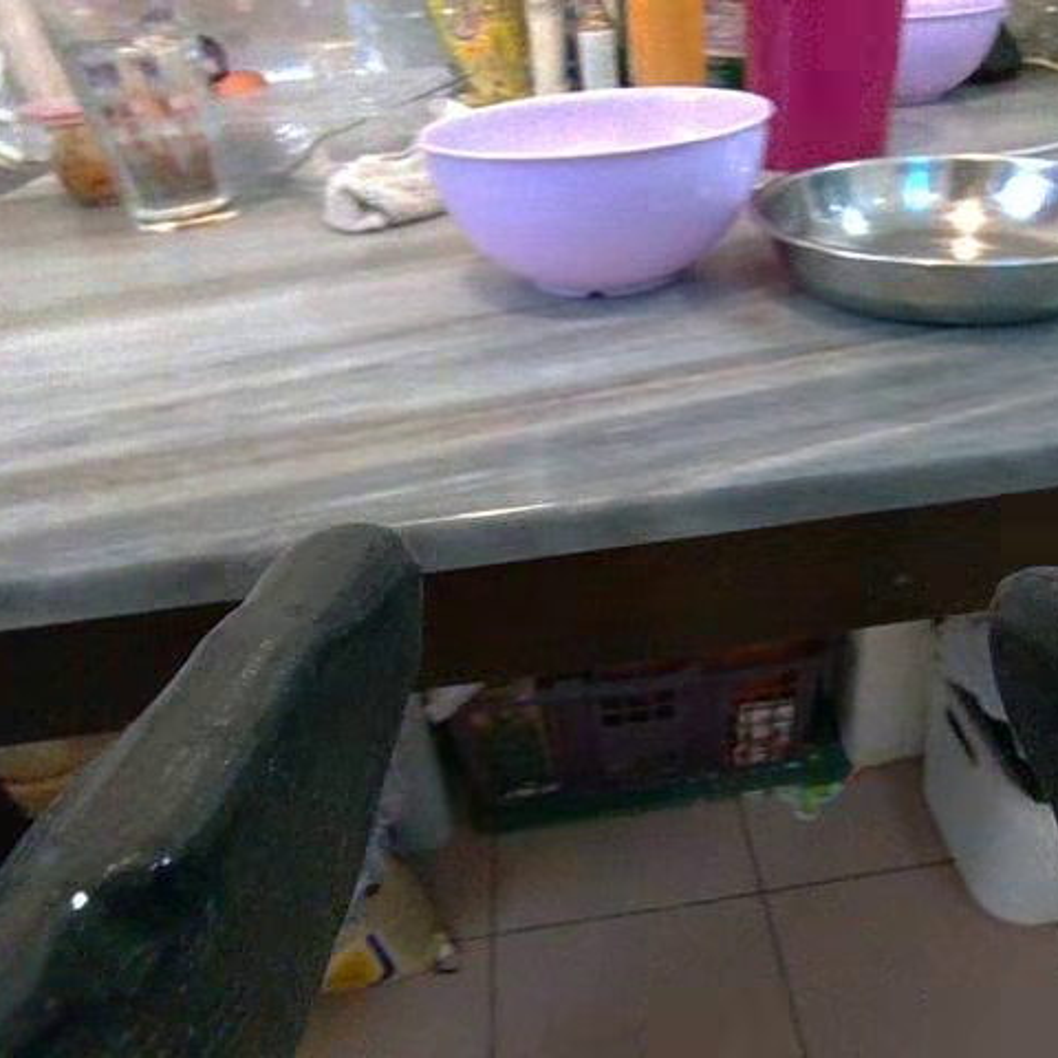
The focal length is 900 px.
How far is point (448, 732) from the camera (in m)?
0.921
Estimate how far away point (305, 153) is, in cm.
55.4
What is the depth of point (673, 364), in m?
0.311
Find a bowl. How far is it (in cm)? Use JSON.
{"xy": [594, 181], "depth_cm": 30.9}
